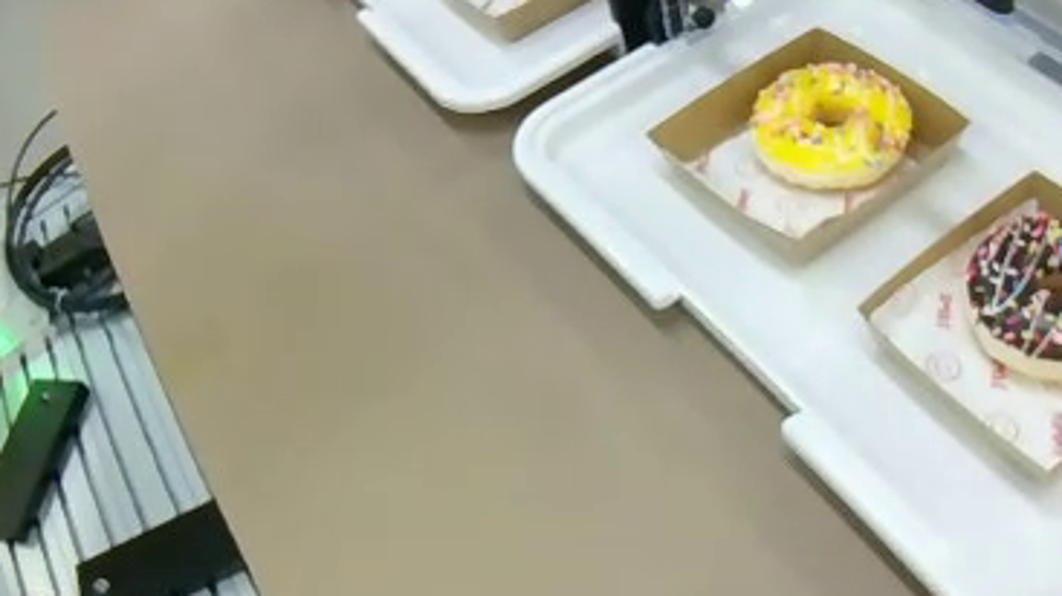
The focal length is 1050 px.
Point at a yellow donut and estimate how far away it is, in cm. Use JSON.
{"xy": [834, 122], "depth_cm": 59.7}
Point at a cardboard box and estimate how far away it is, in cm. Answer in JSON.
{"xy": [1040, 423], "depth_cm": 47.6}
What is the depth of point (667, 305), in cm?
54.8
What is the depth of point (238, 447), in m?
0.581
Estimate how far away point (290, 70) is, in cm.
78.3
